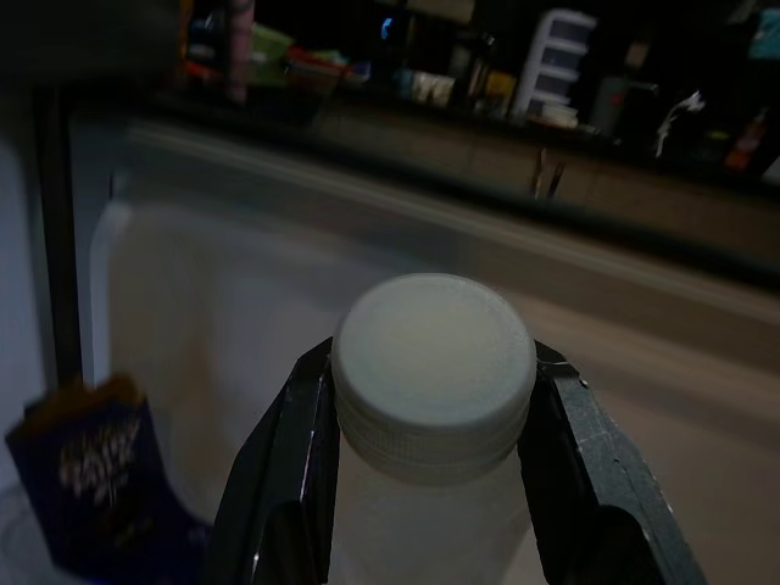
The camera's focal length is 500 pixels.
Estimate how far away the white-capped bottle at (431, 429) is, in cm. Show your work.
Real size: about 3.0 cm
Edge pixels: (341, 429), (520, 430)
Size in the image = sqrt((520 - 341)^2 + (430 - 429)^2) = 179 px
Depth = focal length * real size / size in the image = 500 * 3.0 / 179 = 8.4 cm
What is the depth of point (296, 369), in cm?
8.8
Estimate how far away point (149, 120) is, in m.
0.18
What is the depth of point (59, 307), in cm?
21.0
